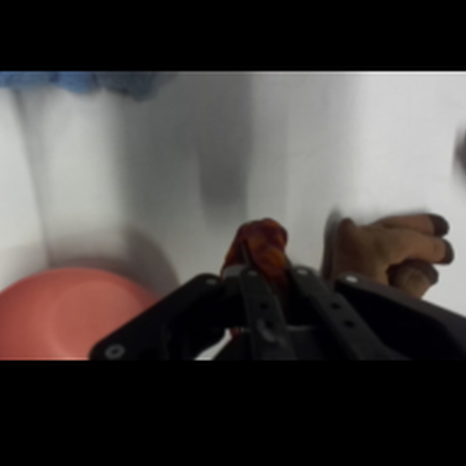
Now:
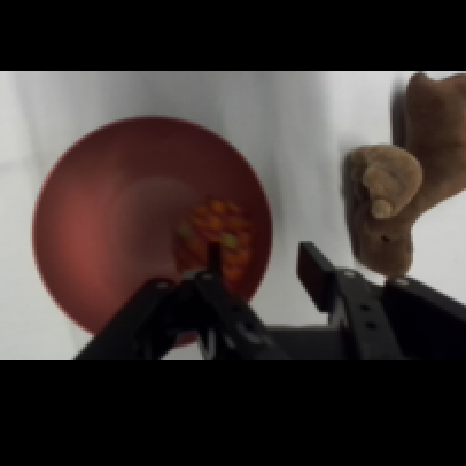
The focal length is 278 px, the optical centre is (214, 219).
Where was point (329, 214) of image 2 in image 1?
hidden
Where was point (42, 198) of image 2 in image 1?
out of view
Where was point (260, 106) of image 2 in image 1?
[203, 226]
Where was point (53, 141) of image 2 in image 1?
out of view
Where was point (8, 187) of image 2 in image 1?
out of view
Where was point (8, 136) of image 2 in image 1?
out of view
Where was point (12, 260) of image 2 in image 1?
out of view
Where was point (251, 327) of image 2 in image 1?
on the gripper
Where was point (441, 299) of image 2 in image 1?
on the gripper
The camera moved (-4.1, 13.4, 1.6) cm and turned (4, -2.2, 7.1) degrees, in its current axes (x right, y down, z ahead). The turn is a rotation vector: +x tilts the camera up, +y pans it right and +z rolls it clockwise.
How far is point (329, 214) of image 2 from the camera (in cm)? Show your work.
Same point in image 1: hidden, so can't triangulate
Depth ≈ 28.6 cm
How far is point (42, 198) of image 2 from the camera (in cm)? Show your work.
Same point in image 1: out of view, so can't triangulate
Depth ≈ 19.5 cm
